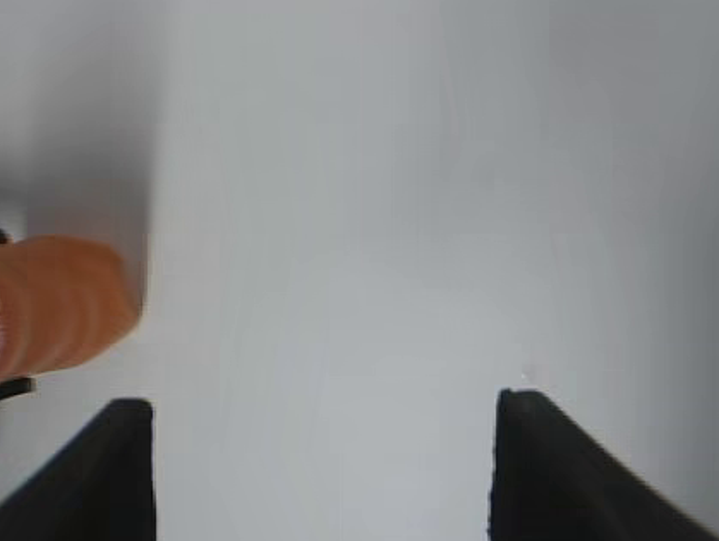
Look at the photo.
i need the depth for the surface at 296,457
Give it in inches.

It's about 15.3 inches away.

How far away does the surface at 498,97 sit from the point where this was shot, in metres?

Looks like 0.360 metres.

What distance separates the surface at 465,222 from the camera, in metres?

The surface at 465,222 sits about 0.367 metres away.

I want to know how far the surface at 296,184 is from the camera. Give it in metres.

Looks like 0.379 metres.

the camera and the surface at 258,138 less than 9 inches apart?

No.

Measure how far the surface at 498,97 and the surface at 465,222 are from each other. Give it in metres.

About 0.054 metres, straight-line.

